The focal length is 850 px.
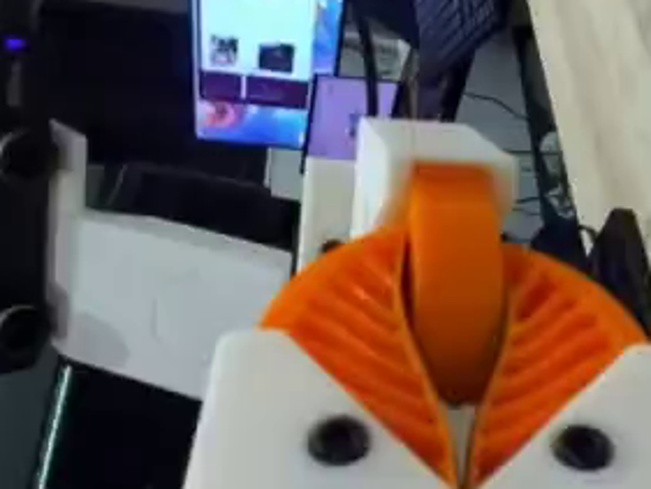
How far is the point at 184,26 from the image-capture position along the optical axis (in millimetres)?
3361

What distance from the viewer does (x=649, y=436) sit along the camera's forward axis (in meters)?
0.141

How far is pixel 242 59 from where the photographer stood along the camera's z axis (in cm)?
244.3

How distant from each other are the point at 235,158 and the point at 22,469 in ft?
4.338

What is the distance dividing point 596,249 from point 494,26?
1.562ft

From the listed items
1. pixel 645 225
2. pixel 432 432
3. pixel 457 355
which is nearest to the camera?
pixel 432 432

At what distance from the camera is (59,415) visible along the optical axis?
9.547 feet

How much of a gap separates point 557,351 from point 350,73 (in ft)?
7.659

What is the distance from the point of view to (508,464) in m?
0.141

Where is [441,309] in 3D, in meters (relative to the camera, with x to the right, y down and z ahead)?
(0.024, 0.013, 0.173)

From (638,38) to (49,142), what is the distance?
352mm

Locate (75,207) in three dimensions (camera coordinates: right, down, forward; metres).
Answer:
(-0.087, -0.013, 0.315)

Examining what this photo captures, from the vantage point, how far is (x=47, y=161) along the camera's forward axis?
0.309m

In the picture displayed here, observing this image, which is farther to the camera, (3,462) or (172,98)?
(172,98)

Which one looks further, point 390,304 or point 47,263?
point 47,263

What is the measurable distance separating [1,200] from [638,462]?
24.2 centimetres

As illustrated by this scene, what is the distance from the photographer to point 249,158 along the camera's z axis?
3508 millimetres

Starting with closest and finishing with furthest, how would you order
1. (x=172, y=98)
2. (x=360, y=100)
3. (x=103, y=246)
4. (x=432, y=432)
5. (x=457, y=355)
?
(x=432, y=432) < (x=457, y=355) < (x=103, y=246) < (x=360, y=100) < (x=172, y=98)

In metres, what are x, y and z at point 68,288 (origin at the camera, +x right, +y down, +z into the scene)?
(-0.091, 0.016, 0.320)

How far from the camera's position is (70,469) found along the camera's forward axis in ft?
9.359

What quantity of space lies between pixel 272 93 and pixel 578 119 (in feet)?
6.598

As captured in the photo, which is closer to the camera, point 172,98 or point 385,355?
point 385,355

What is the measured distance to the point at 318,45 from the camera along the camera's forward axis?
2.381 meters
